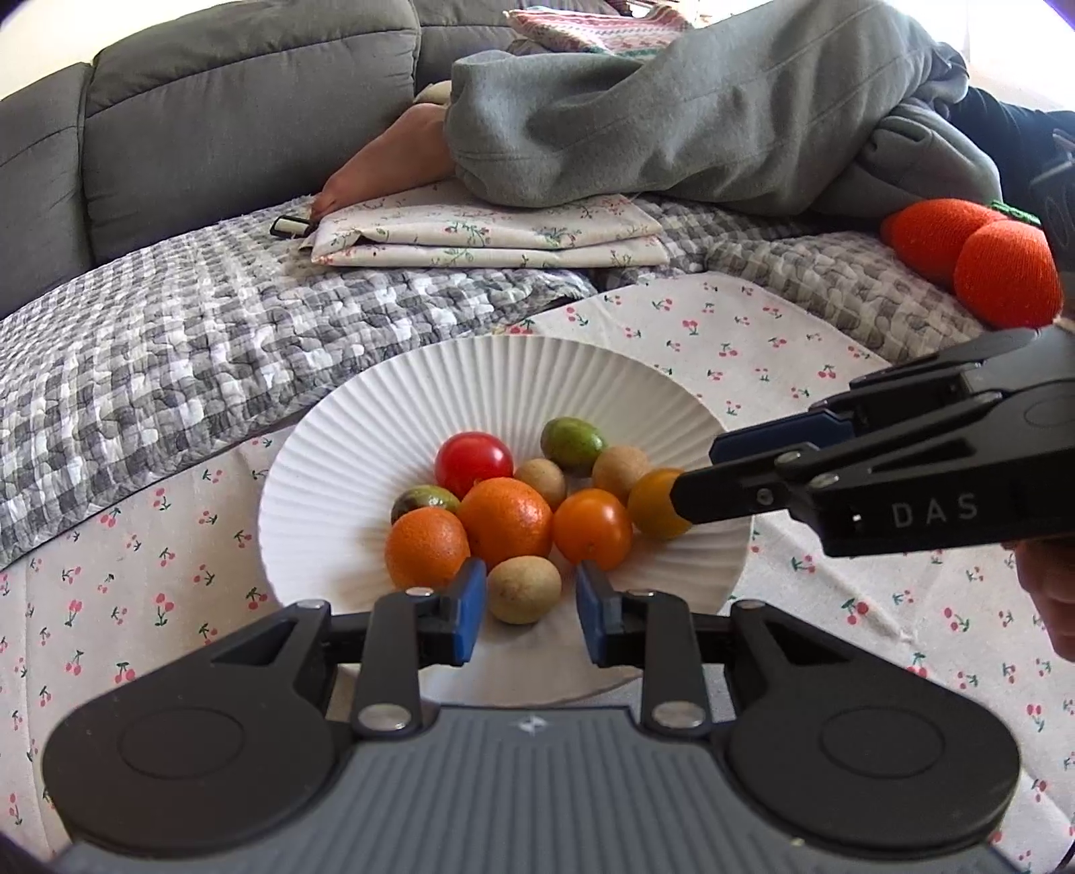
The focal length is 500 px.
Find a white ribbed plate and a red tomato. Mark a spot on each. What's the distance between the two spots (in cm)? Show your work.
White ribbed plate: pixel (371, 441), depth ≈ 24.8 cm
Red tomato: pixel (471, 456), depth ≈ 22.8 cm
Offset across the image ≈ 5.6 cm
Depth offset = 24.8 - 22.8 = 2.0 cm
Straight-line distance = sqrt(offset across the image^2 + depth offset^2) = sqrt(5.6^2 + 2.0^2) = 5.9 cm
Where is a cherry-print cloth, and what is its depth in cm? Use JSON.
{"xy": [162, 575], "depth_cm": 20.8}
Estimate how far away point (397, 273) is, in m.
0.355
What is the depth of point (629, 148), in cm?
41.2
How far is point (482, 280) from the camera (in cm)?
36.9
